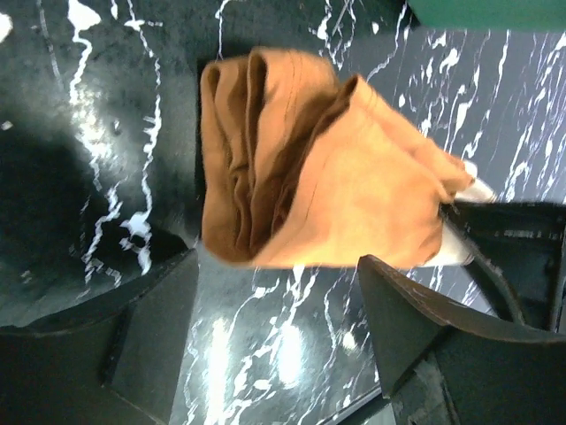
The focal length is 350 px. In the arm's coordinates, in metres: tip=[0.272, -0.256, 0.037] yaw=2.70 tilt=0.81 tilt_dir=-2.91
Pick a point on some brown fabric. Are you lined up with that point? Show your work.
Brown fabric: pixel (276, 203)
Spot straight below the gripper: (279, 260)
Gap right in the picture ≈ 0.001 m
Gap up in the picture ≈ 0.025 m
Picture right, in the arm's axes = (cos(yaw), sin(yaw)) = (cos(2.70), sin(2.70)) = (-0.904, 0.427)
Picture up, in the arm's axes = (-sin(yaw), cos(yaw)) = (-0.427, -0.904)
Move = gap right · picture right + gap up · picture up = 0.001 · (-0.904, 0.427) + 0.025 · (-0.427, -0.904) = (-0.012, -0.022) m
Goal = tip + move = (0.272, -0.256) + (-0.012, -0.022) = (0.260, -0.278) m
Distance to move = √((-0.012)² + (-0.022)²) = 0.025 m
Lined up (within 0.02 m)? 0.025 ≥ 0.02, so no
